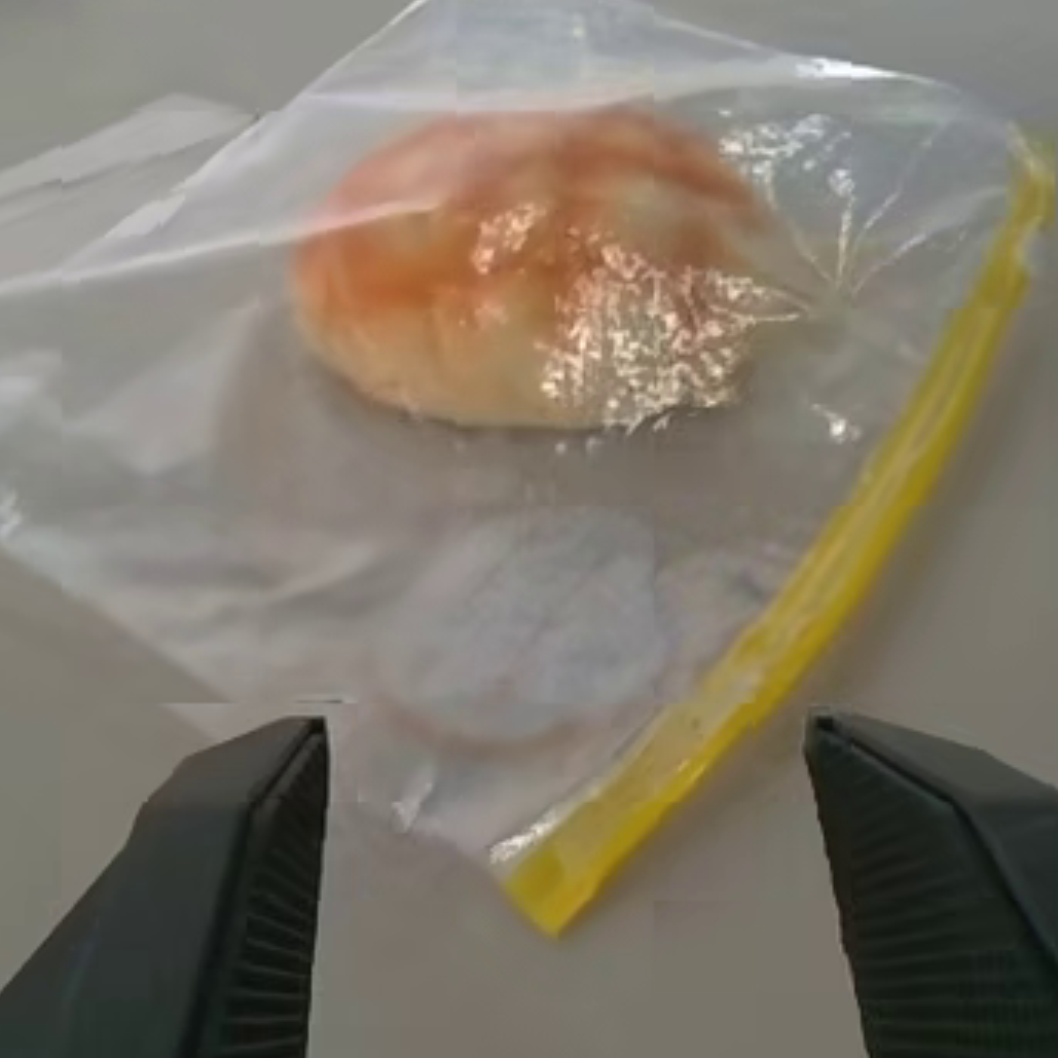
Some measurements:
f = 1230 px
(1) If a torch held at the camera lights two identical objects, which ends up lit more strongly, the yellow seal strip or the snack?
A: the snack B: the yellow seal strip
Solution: B
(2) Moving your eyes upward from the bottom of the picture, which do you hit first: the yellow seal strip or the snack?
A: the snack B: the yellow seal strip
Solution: B
